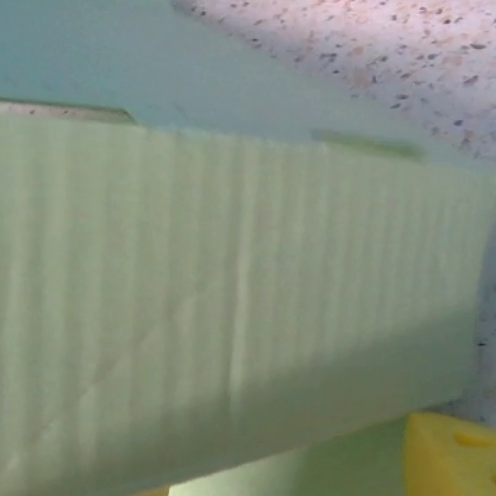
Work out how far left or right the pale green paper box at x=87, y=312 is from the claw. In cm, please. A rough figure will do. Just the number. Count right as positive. -2
